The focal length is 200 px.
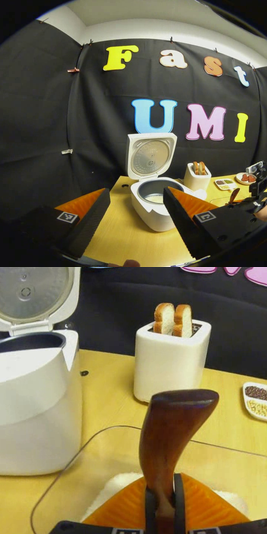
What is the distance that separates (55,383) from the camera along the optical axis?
0.592 ft

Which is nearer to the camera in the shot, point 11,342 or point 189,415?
point 189,415

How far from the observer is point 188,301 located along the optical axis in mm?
541

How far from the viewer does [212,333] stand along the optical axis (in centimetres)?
57.7

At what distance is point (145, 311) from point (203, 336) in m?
0.360

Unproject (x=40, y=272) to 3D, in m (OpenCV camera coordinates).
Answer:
(-0.202, -0.280, 0.278)

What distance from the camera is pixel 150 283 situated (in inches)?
21.31

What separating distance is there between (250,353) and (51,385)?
0.641 metres

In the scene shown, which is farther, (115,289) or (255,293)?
(115,289)

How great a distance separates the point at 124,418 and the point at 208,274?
543 mm

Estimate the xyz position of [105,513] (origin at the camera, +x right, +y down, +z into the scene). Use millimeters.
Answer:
(-17, 66, 85)

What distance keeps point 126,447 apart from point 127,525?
0.245 m

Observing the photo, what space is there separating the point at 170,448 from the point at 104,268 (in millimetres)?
718

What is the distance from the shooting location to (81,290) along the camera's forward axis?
0.606 meters

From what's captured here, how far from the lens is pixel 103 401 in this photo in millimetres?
433

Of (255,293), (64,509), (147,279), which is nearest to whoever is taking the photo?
(64,509)

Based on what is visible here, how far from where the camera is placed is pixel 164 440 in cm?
8.7

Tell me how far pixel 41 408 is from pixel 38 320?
296 millimetres

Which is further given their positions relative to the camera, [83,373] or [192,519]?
[83,373]

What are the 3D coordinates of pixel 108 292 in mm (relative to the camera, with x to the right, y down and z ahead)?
(-104, -428, 598)

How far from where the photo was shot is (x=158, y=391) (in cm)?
37.8

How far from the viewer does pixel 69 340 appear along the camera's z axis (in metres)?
0.321

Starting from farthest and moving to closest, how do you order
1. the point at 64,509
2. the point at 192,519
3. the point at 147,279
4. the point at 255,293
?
the point at 147,279 → the point at 255,293 → the point at 64,509 → the point at 192,519
